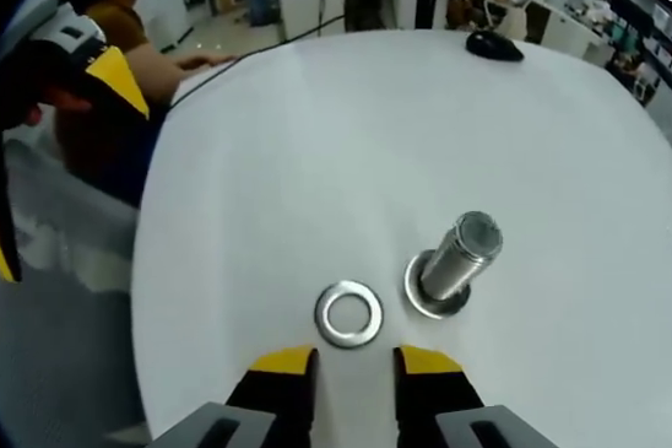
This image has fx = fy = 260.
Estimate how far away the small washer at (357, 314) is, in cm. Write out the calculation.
Actual size ≈ 3.5 cm
Opposite edges: (315, 314), (381, 314)
Size in pixels = 381 - 315 = 66 px
Depth = focal length · actual size / size in pixels = 260 · 3.5 / 66 = 13.8 cm
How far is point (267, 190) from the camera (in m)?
0.174
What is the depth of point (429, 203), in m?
0.162
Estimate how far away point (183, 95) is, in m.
0.263
